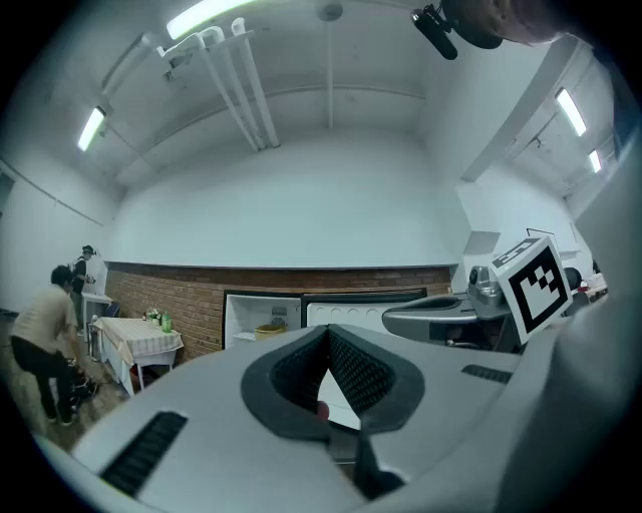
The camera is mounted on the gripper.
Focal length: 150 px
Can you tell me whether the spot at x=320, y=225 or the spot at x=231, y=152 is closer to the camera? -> The spot at x=320, y=225.
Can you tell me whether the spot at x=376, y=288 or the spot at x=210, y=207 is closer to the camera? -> The spot at x=376, y=288.
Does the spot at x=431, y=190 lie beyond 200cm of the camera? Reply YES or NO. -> NO.
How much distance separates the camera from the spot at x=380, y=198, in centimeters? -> 119.6cm.
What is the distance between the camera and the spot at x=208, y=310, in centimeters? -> 115.8cm.
